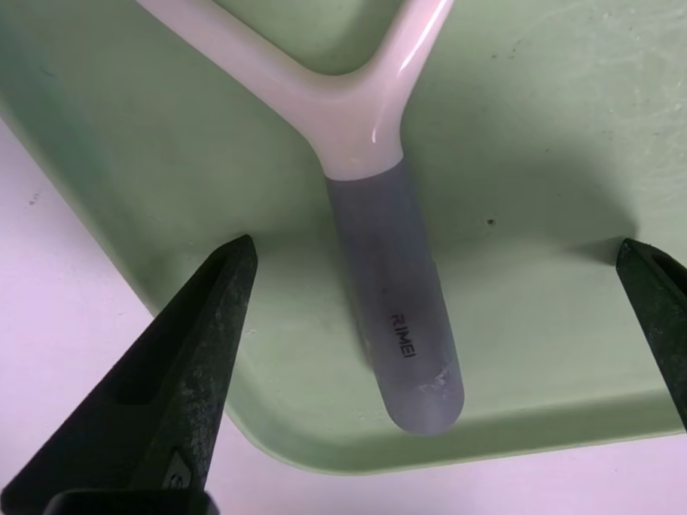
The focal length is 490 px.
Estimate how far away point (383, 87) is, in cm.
9.0
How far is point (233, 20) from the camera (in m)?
0.091
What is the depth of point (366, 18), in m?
0.092
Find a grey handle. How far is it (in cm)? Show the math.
Pixel: (399, 300)
Edges: (359, 312), (441, 291)
Span in the image = sqrt((441 - 359)**2 + (312 - 291)**2) = 85 px
Real span ~ 2.0 cm
Depth = focal length * real span / span in the image = 490 * 2.0 / 85 = 11.5 cm
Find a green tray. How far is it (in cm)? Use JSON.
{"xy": [593, 106], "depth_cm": 10.3}
